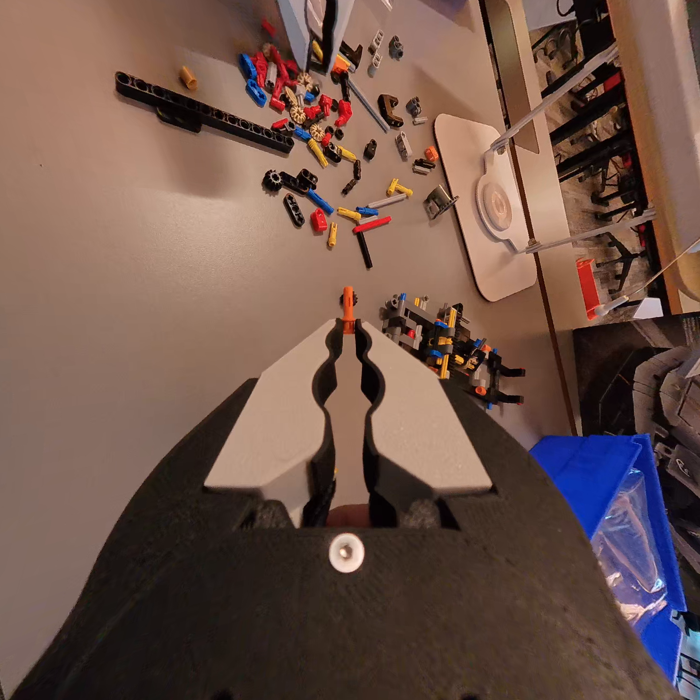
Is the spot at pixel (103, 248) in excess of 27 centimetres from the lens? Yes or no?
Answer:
no
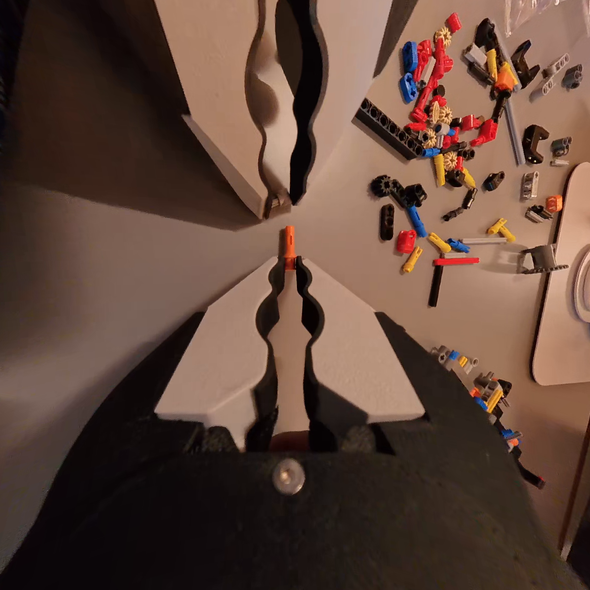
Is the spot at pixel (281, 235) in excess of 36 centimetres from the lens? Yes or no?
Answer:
no
